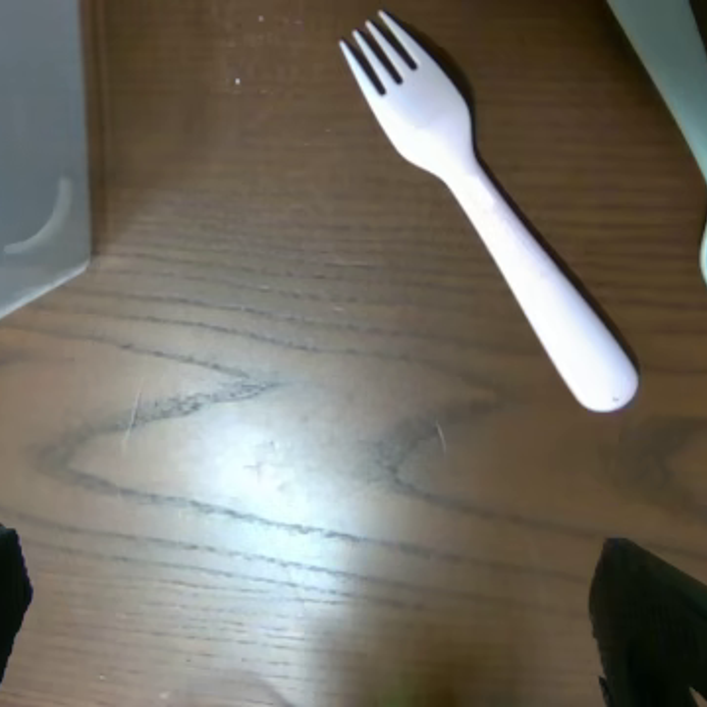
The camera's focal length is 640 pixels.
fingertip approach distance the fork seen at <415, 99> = 14.9 centimeters
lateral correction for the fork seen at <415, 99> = right
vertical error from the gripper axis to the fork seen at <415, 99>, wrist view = 6.0 centimeters up
